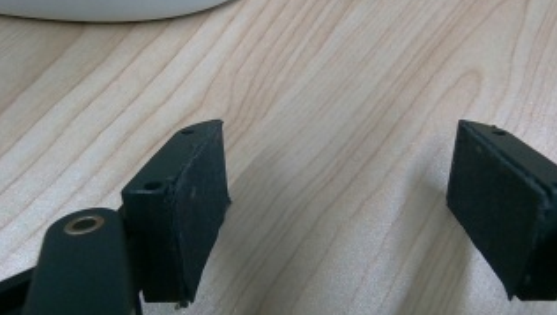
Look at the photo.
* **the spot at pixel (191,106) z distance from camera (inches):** 5
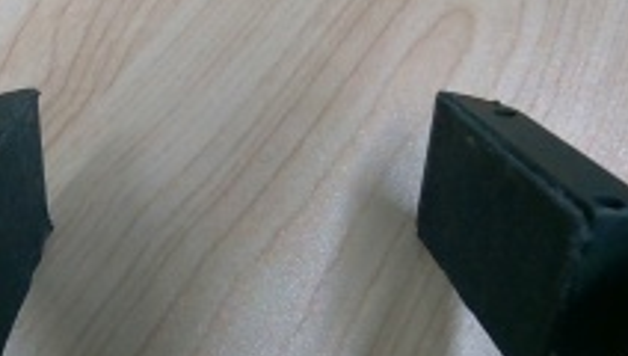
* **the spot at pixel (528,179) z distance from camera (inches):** 3
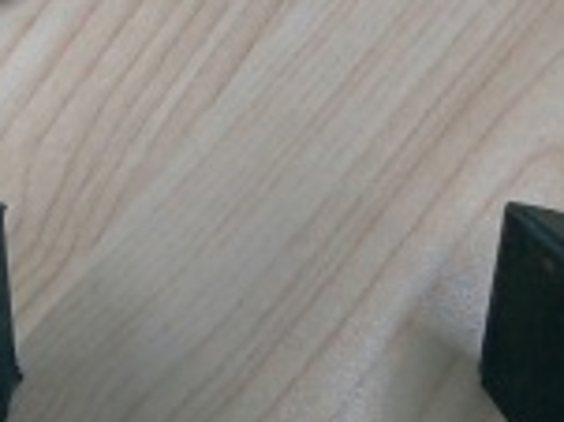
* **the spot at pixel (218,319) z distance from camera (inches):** 4
